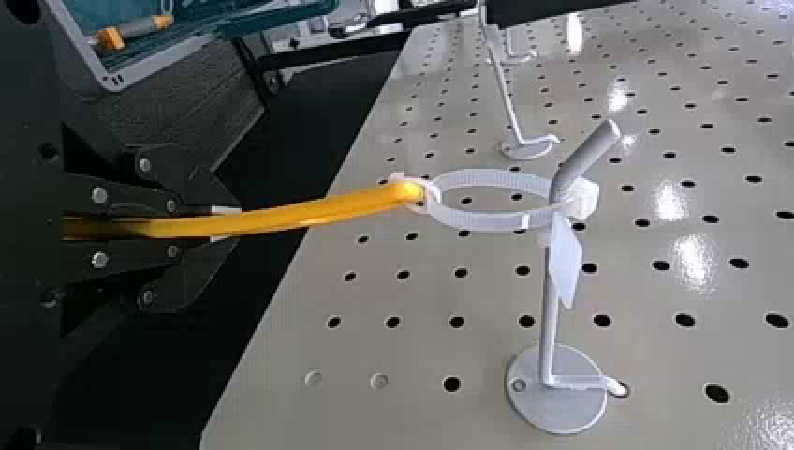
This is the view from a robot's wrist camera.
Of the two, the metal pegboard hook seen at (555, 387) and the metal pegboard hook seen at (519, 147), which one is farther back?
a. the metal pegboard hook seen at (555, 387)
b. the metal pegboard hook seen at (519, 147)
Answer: b
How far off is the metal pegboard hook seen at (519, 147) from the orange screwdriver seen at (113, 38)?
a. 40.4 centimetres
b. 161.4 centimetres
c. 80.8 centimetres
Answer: a
